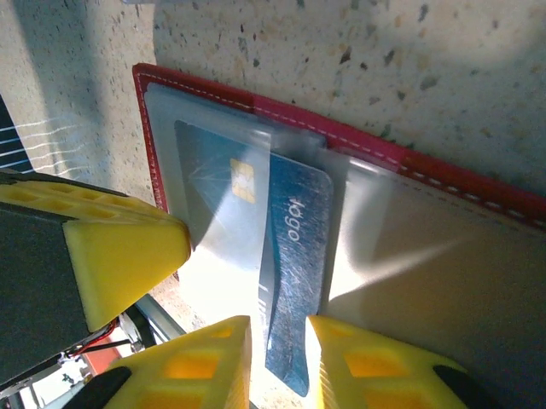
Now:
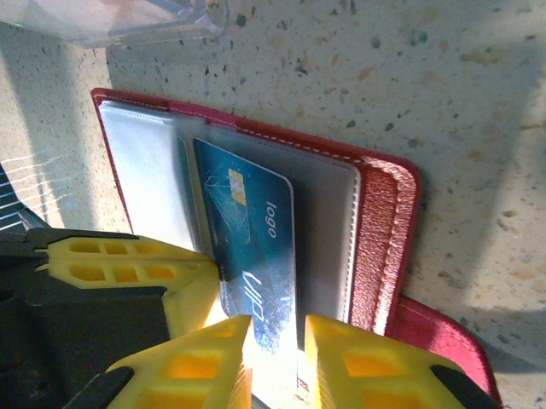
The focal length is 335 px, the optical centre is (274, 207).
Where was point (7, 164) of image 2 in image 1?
[21, 130]
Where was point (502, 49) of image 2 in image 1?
out of view
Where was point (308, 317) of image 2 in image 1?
on the gripper
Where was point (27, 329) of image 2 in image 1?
out of view
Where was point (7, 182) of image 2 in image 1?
[22, 149]
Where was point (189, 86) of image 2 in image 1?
[301, 78]
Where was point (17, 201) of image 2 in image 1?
[32, 169]
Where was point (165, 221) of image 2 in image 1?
[225, 259]
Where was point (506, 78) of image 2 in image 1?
out of view
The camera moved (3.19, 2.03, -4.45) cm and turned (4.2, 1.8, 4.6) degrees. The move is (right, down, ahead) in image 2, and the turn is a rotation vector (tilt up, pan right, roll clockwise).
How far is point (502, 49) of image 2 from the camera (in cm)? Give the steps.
In image 1: out of view, so can't triangulate
Depth ≈ 5.8 cm
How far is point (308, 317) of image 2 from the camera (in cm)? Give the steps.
In image 1: it moves with the camera, so can't triangulate
Depth ≈ 8.7 cm
